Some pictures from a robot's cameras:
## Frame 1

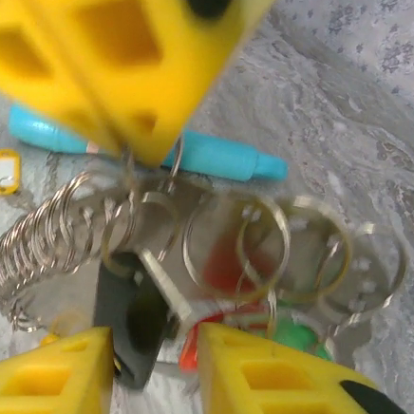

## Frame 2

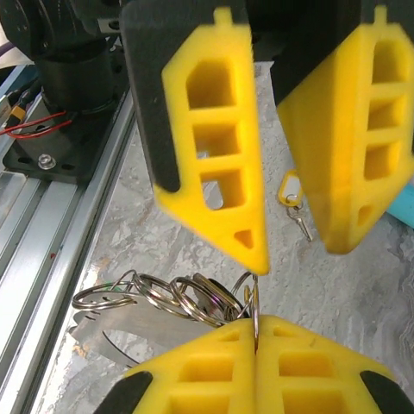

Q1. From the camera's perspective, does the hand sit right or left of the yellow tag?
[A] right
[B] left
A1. B

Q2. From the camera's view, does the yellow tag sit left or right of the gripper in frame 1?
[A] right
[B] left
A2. B

